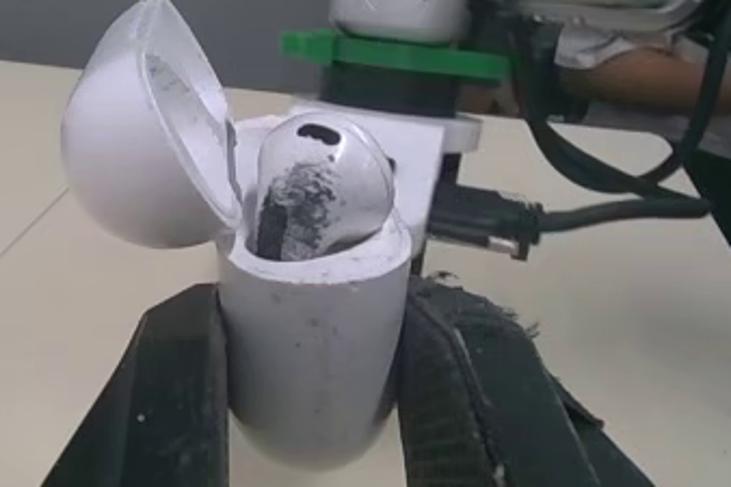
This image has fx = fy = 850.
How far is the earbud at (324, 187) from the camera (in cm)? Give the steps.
Physical size ≈ 1.4 cm
Opposite edges: (258, 187), (392, 187)
Size in pixels = 392 - 258 = 134 px
Distance from the camera = focal length × physical size / size in pixels = 850 × 1.4 / 134 = 8.9 cm
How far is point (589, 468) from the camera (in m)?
0.064
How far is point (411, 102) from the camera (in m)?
0.246
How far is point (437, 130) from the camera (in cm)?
23.7
